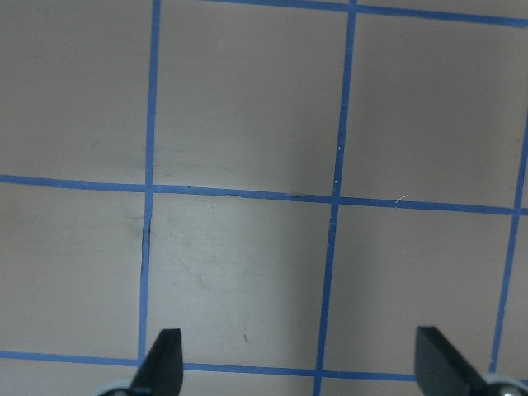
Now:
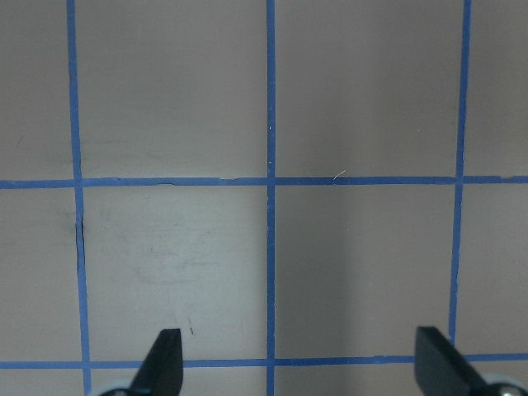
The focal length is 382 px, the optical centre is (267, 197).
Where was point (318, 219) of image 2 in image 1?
[377, 239]
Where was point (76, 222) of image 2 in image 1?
[143, 226]
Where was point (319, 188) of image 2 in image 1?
[381, 210]
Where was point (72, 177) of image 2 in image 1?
[143, 183]
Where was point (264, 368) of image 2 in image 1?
[311, 378]
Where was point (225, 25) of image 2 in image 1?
[304, 46]
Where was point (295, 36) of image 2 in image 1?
[372, 61]
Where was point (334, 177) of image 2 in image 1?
[397, 200]
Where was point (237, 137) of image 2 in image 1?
[306, 155]
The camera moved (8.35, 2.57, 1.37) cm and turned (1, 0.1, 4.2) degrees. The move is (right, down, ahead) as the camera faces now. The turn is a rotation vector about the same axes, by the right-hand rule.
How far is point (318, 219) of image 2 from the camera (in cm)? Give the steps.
Match in image 1: (377, 239)
Lens distortion: small
Without the rotation = (377, 239) rotated by (-1, -0.1, -4.2) degrees = (380, 238)
Parallax in x = 380 - 318 = 62 px
Pixels from centre = 380 - 267 = 113 px
Depth = (focal length * move right - pixels from centre * move ahead) / parallax = (382 * 8.35 - 113 * 1.37) / 62 = (3189.7 - 154.81) / 62 = 3034.89 / 62 = 48.9 cm
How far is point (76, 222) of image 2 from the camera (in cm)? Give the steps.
Match in image 1: (143, 226)
Lens distortion: small
Without the rotation = (143, 226) rotated by (-1, -0.1, -4.2) degrees = (145, 242)
Parallax in x = 145 - 76 = 69 px
Pixels from centre = 145 - 267 = -122 px
Depth = (focal length * move right - pixels from centre * move ahead) / parallax = (382 * 8.35 - (-122) * 1.37) / 69 = (3189.7 - (-167.14)) / 69 = 3356.84 / 69 = 48.6 cm
